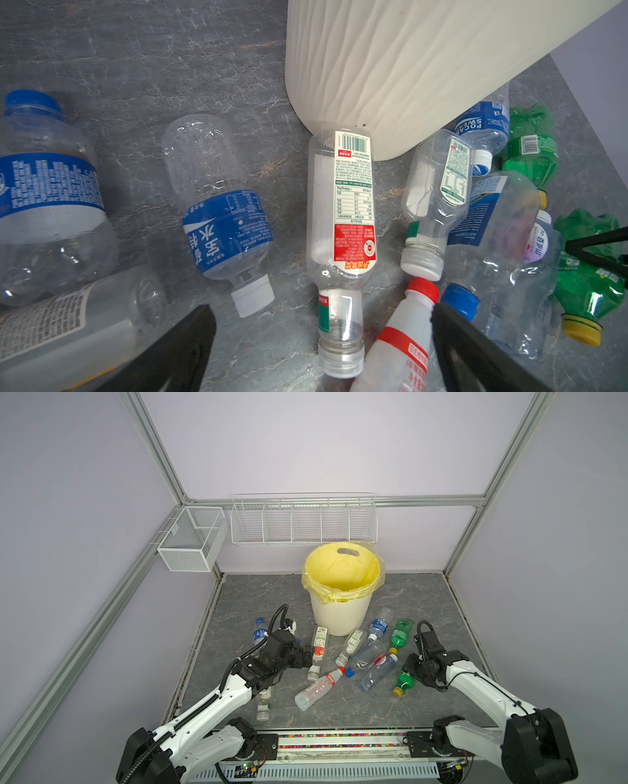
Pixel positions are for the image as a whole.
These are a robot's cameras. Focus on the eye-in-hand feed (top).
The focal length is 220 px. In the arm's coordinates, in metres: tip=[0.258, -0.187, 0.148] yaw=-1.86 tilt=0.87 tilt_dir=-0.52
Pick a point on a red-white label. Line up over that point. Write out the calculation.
Red-white label: at (343, 210)
Spot straight below the gripper: (278, 300)
Offset right in the picture ~ 0.044 m
Offset up in the picture ~ 0.070 m
Picture right, in the arm's axes = (cos(yaw), sin(yaw)) = (cos(-1.86), sin(-1.86)) = (-0.285, -0.958)
Picture up, in the arm's axes = (-sin(yaw), cos(yaw)) = (0.958, -0.285)
Move = offset right * picture right + offset up * picture up = 0.044 * (-0.285, -0.958) + 0.070 * (0.958, -0.285) = (0.055, -0.062) m
Target = tip + move = (0.258, -0.187) + (0.055, -0.062) = (0.313, -0.249) m
Length of the move = sqrt(0.055**2 + (-0.062)**2) = 0.083 m
Lined up to begin with (within 0.02 m)? 0.083 >= 0.02, so no
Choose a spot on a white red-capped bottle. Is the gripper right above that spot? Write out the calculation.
White red-capped bottle: at (404, 339)
Spot straight below the gripper: (278, 300)
Offset right in the picture ~ 0.114 m
Offset up in the picture ~ -0.031 m
Picture right, in the arm's axes = (cos(yaw), sin(yaw)) = (cos(-1.86), sin(-1.86)) = (-0.285, -0.958)
Picture up, in the arm's axes = (-sin(yaw), cos(yaw)) = (0.958, -0.285)
Move = offset right * picture right + offset up * picture up = 0.114 * (-0.285, -0.958) + (-0.031) * (0.958, -0.285) = (-0.062, -0.100) m
Target = tip + move = (0.258, -0.187) + (-0.062, -0.100) = (0.196, -0.287) m
Length of the move = sqrt((-0.062)**2 + (-0.100)**2) = 0.118 m
Lined up (within 0.02 m)? 0.118 >= 0.02, so no
